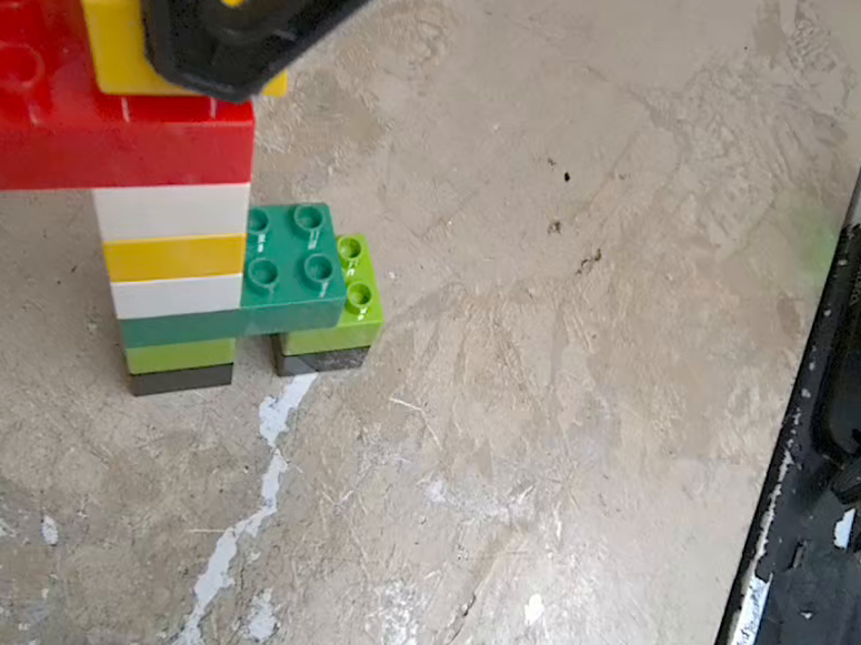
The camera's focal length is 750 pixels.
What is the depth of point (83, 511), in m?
0.24
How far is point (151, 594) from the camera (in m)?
0.23
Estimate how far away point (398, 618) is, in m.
0.26
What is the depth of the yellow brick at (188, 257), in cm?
17.1
